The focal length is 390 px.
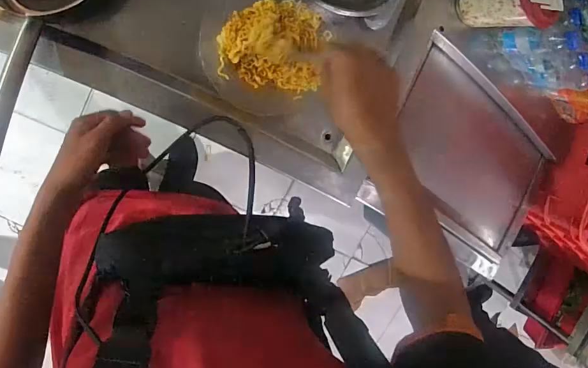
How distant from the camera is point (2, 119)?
1.185ft

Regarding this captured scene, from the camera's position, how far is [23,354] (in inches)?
11.04

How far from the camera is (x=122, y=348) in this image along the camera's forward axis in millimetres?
238

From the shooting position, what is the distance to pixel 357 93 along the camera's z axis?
378mm

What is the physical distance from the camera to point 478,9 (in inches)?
22.02

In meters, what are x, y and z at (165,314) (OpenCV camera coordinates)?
(-0.097, 0.101, 0.279)

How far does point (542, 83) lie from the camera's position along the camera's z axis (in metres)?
0.675

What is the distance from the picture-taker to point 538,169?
2.657ft

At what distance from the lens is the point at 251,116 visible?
545 mm

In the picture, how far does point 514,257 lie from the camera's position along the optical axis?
2090mm
